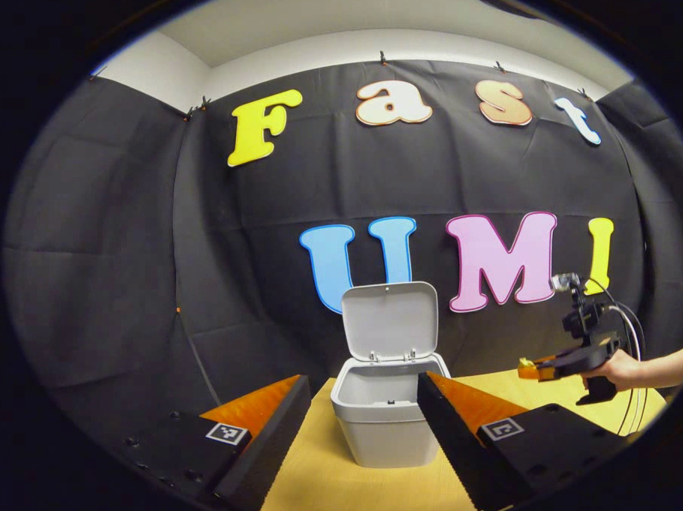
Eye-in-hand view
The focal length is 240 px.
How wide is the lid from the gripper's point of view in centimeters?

19.8

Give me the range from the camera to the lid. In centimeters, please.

48.7

